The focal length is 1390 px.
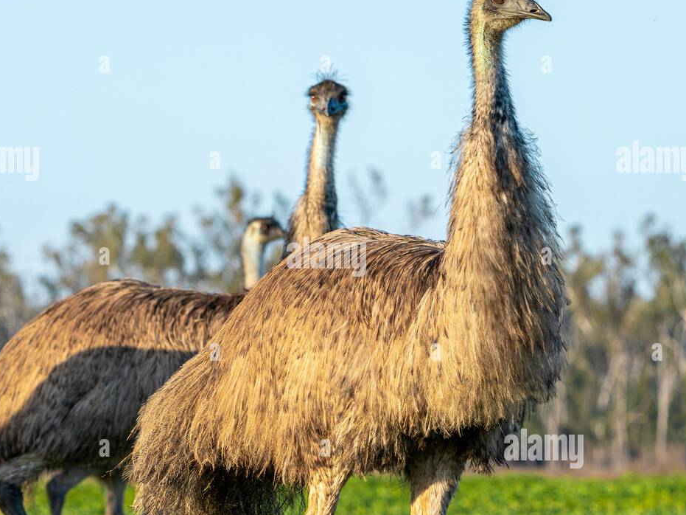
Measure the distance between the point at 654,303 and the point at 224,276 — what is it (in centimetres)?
1659

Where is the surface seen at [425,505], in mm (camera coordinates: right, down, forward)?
(371, 1112, 6222)

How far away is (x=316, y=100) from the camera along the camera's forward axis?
30.1 ft

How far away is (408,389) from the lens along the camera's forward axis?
5754 mm

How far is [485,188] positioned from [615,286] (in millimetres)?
49064

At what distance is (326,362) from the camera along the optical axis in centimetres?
600

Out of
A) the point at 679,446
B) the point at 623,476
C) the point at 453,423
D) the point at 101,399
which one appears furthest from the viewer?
the point at 679,446

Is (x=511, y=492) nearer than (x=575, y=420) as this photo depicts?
Yes

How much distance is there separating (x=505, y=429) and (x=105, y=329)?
332 centimetres

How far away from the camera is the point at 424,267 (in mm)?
6095

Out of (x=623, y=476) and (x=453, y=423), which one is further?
(x=623, y=476)

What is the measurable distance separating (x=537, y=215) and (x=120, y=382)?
3.59 meters

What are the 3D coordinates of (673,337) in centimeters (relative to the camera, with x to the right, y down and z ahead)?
(1260, 305, 5303)

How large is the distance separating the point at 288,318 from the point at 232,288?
40.6m

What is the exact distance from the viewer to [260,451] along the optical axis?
6269mm

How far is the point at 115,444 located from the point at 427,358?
343cm

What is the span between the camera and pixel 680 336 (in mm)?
52756

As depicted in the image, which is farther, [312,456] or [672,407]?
[672,407]

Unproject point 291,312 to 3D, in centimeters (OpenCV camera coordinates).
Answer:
(-23, 25, 629)

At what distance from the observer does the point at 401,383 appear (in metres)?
5.77

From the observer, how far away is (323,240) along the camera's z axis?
264 inches

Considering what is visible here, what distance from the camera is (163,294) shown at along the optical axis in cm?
874

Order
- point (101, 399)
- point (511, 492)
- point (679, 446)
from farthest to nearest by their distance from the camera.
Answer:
point (679, 446) → point (511, 492) → point (101, 399)
